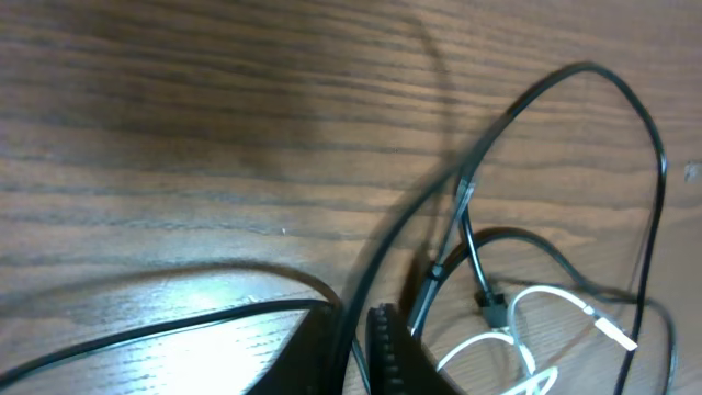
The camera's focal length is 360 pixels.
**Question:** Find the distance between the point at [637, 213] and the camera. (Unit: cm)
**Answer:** Roughly 26 cm.

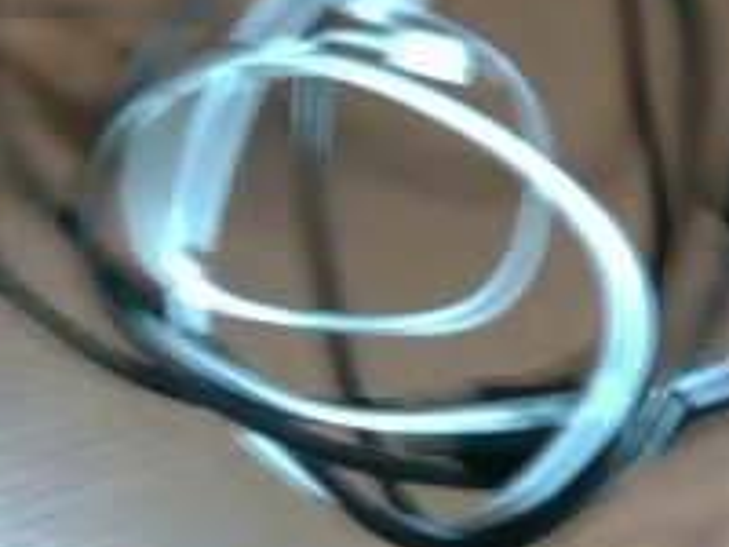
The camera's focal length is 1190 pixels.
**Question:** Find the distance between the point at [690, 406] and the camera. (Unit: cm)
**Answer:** Roughly 37 cm.

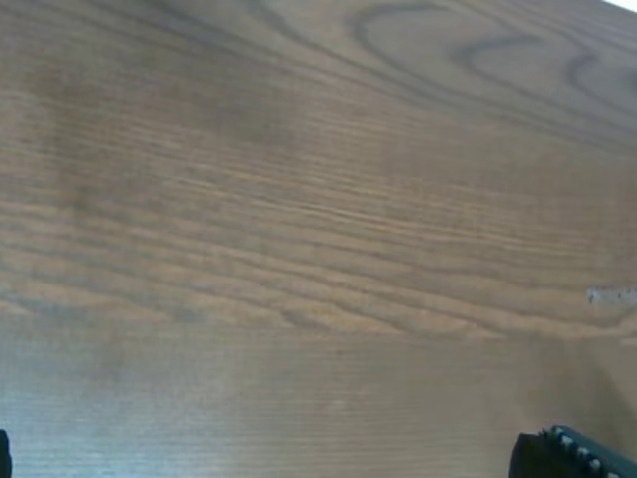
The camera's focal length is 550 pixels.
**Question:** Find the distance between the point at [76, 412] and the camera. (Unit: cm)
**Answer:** Roughly 33 cm.

